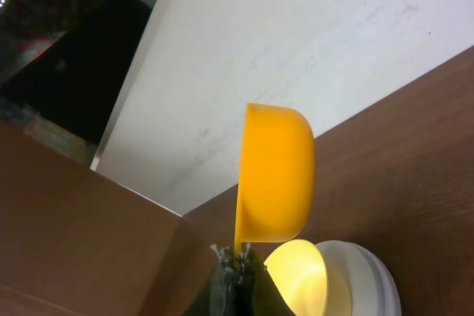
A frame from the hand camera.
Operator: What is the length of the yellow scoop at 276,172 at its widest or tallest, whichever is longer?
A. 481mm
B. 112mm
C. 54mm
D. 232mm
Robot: C. 54mm
